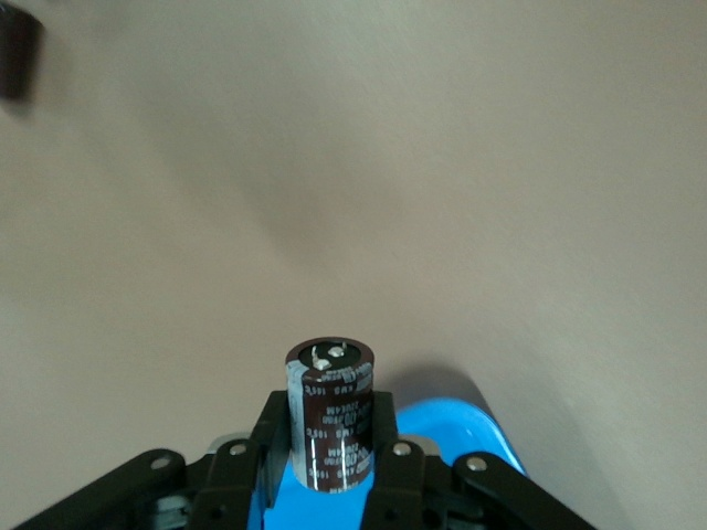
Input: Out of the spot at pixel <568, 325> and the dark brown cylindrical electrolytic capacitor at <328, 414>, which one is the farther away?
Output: The spot at pixel <568, 325>.
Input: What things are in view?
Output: Gripper, brown capacitor, blue object, pale surface, partial dark object
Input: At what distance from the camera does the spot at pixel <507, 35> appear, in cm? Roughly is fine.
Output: 25 cm.
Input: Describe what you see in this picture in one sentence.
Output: My black gripper is holding a dark brown cylindrical capacitor with two metal terminals on top, with a blue object behind it on a plain pale surface and part of another dark object in the top left corner.
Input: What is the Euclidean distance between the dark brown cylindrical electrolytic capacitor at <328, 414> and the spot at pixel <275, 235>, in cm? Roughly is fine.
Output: 18 cm.
